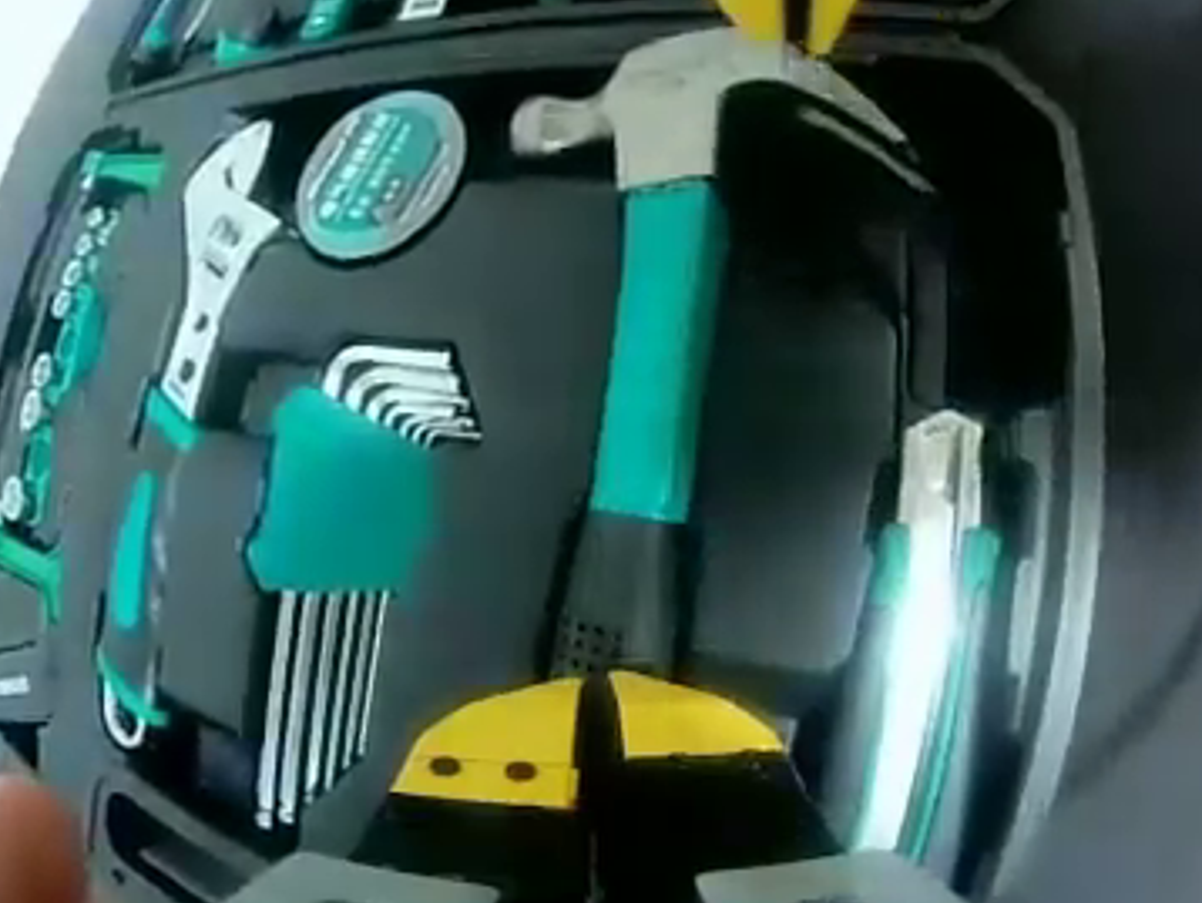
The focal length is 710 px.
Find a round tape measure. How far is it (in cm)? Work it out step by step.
Position in the image: (377, 169)
Endpoints: (308, 248), (451, 105)
Apparent size = sqrt((451 - 308)^2 + (248 - 105)^2) = 202 px
True size: about 5.5 cm
Depth = focal length * true size / apparent size = 710 * 5.5 / 202 = 19.3 cm
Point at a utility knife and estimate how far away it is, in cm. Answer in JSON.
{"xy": [935, 565], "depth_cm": 12.2}
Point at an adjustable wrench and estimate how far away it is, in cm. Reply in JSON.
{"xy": [196, 263], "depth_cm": 20.2}
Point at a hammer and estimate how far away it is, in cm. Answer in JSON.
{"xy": [646, 334], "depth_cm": 14.0}
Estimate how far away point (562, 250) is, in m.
0.162
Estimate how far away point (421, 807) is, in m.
0.069
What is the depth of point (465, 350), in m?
0.162
